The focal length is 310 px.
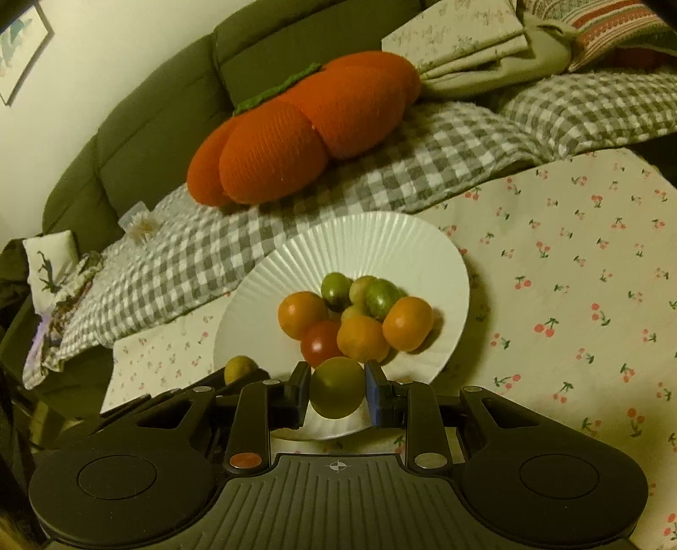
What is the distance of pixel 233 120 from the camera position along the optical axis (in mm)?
365

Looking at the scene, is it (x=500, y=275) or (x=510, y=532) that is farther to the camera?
(x=500, y=275)

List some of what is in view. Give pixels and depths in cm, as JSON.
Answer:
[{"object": "white ribbed paper plate", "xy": [381, 237], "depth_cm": 26.9}, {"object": "olive-green fruit", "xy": [337, 387], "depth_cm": 12.7}]

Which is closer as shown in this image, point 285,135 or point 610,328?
point 610,328

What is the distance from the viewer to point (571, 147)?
240 mm

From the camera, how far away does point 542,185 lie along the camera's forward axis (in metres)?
0.242

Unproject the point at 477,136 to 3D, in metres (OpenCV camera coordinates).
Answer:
(0.153, -0.174, 0.296)

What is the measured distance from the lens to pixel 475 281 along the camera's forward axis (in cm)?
23.0

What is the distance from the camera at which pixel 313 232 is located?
0.304 metres

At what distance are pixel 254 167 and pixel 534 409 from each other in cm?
32.2

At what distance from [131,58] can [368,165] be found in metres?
1.085

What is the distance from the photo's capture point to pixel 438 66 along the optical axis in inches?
14.92

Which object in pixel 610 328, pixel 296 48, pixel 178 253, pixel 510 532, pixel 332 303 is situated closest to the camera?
pixel 510 532

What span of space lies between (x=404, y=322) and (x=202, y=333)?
0.892 feet

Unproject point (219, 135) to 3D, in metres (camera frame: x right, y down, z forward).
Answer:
(-0.155, -0.204, 0.352)

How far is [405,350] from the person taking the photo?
0.610 ft

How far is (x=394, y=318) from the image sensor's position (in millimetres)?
184

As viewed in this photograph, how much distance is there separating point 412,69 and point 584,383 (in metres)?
0.391
